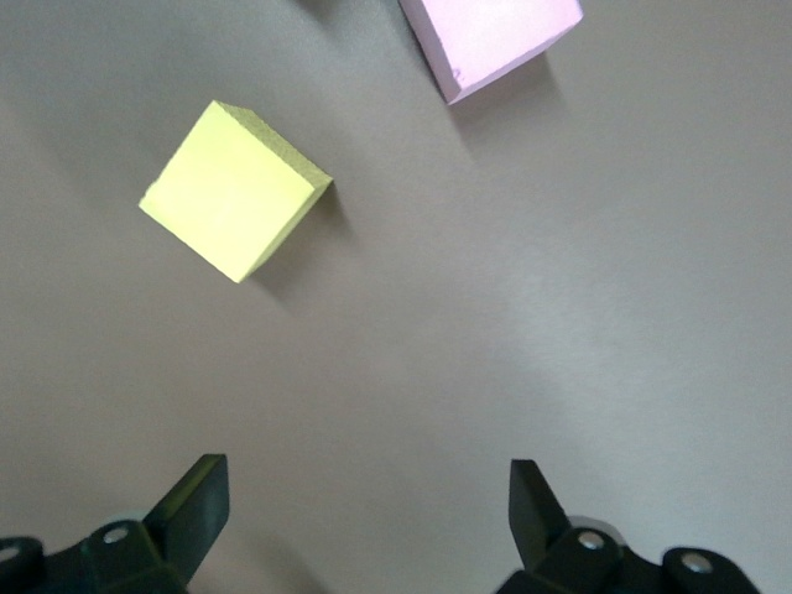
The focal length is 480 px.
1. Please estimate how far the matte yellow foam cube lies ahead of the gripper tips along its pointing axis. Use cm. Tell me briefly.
7.2cm forward.
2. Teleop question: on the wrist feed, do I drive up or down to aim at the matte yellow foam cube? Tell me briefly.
Up, toward the matte yellow foam cube.
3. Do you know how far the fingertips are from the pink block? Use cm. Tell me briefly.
Around 18.8cm, I'd say.
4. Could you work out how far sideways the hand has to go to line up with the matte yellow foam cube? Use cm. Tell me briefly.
Should be 6.8cm to the left.
